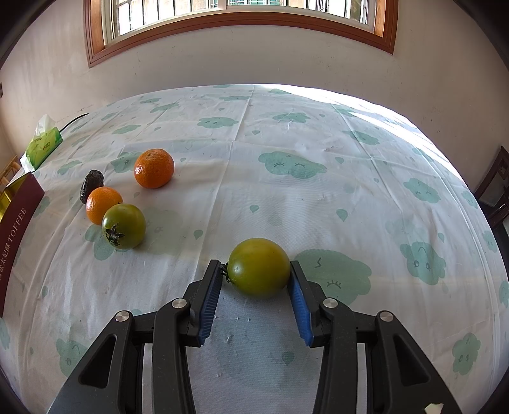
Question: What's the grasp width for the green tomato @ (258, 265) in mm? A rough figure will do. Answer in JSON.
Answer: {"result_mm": 34}

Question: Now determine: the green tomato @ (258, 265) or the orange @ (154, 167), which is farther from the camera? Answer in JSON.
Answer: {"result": "orange"}

